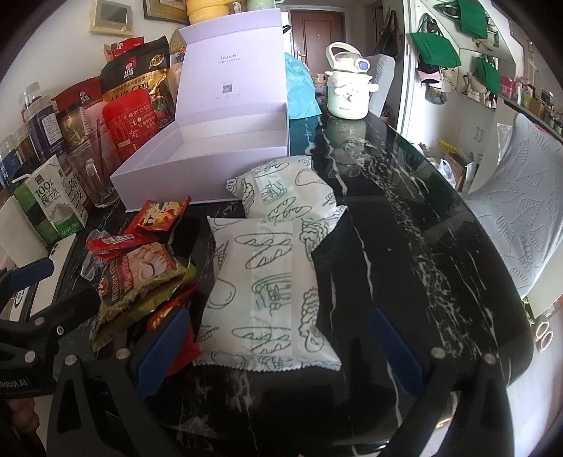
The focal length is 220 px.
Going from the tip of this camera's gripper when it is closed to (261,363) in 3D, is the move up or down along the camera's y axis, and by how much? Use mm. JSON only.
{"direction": "down", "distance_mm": 32}

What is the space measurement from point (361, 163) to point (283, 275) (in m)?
0.237

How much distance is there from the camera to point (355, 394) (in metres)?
0.100

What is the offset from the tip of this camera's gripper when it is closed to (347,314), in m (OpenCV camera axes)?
(0.045, 0.012, 0.007)

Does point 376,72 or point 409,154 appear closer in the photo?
point 409,154

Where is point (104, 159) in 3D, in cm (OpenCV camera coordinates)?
(-26.9, -12.9, 23.3)

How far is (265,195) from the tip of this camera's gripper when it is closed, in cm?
8.3

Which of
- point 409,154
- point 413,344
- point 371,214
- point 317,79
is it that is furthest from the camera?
point 317,79

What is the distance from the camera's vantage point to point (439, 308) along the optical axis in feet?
0.416

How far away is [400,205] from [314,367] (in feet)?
0.608

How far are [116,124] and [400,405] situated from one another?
503mm

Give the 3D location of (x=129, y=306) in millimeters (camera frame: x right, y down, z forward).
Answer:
(-95, 40, 109)

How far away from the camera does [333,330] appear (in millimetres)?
130

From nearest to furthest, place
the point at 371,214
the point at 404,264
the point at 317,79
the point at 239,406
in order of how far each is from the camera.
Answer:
the point at 239,406, the point at 404,264, the point at 371,214, the point at 317,79

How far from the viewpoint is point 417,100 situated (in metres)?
1.367

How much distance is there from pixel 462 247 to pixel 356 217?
121mm

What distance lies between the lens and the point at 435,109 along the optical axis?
1381mm

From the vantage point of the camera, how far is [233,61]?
312 millimetres

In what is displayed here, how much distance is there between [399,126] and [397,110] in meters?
0.169

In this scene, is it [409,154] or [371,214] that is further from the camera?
[409,154]

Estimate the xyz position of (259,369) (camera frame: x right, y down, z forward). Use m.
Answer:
(-0.011, 0.073, 0.110)

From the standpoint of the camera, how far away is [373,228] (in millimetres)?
188

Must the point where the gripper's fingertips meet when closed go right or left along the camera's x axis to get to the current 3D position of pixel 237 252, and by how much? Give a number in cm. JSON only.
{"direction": "left", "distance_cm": 2.3}

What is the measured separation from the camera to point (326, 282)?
0.155 m

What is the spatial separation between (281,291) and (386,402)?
9.7 cm

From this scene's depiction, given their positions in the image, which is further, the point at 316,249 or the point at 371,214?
the point at 371,214

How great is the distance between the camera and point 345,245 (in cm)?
17.7
